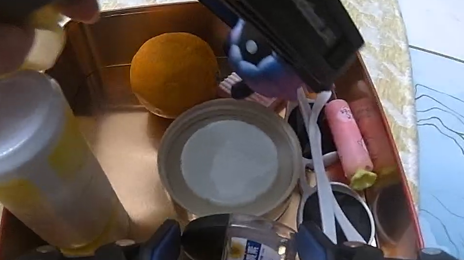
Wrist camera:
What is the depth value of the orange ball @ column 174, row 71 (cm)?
19.5 centimeters.
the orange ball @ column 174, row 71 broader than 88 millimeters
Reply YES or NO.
NO.
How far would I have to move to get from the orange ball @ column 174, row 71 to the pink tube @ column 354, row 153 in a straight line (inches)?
4.3 inches.
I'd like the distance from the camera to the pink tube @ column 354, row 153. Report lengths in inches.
7.6 inches.
